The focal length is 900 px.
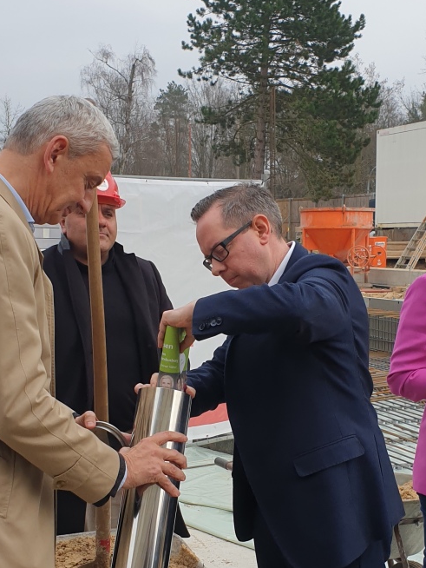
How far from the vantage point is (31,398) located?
5.83 feet

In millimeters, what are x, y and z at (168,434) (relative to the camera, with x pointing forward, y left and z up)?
(2179, 109, -370)

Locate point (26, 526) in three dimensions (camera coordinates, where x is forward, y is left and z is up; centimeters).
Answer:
(185, 39, -51)

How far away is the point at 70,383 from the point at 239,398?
3.06 ft

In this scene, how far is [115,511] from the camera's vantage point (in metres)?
2.95

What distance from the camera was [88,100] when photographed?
6.89ft

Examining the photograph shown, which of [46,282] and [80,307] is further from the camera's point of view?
[80,307]

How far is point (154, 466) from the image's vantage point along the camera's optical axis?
2.05m

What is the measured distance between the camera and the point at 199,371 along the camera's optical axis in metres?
2.81

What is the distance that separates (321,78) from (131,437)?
30508 millimetres

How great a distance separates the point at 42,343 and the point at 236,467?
2.95 feet

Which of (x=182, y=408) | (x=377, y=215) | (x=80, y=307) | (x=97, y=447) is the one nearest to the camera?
(x=97, y=447)

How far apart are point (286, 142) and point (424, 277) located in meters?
29.3

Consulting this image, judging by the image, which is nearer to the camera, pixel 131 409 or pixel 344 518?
pixel 344 518

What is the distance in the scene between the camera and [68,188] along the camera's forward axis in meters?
2.02

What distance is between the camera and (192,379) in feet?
9.03

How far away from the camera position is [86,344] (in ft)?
10.7

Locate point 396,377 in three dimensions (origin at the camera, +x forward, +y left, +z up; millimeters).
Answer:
(3205, -656, -337)

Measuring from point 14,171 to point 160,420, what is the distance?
0.72 metres

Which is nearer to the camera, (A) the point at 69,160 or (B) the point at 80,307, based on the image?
(A) the point at 69,160

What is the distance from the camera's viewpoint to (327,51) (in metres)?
31.8

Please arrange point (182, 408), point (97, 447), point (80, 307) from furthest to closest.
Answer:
point (80, 307)
point (182, 408)
point (97, 447)

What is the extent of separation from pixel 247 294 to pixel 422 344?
118 centimetres
